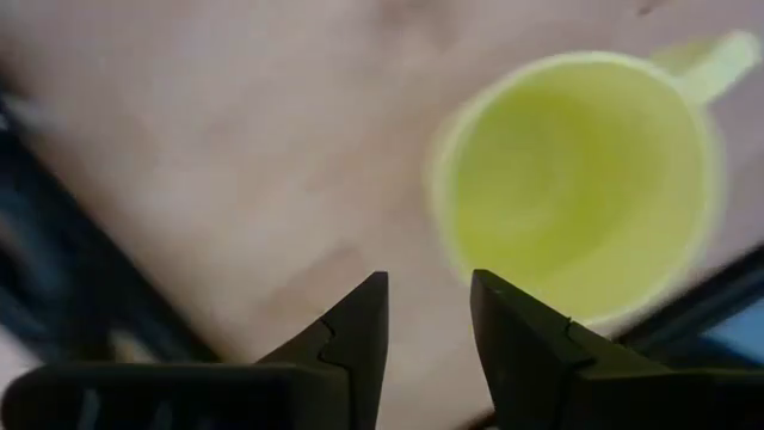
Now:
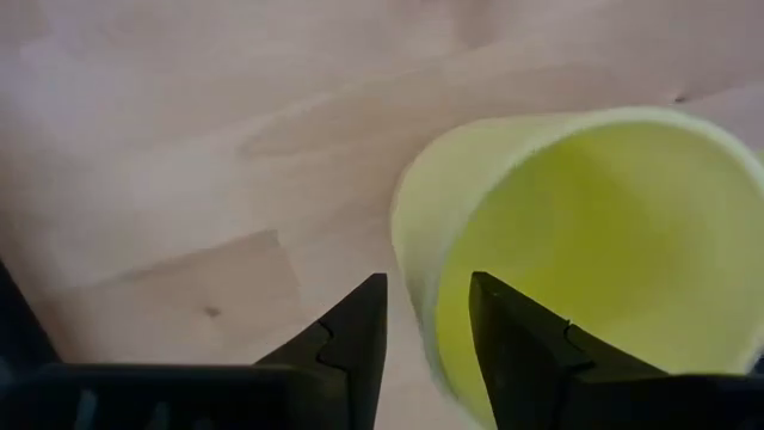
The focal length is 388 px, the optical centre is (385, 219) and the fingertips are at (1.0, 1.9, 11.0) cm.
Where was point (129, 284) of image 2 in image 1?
[259, 304]
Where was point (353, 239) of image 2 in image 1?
[408, 234]
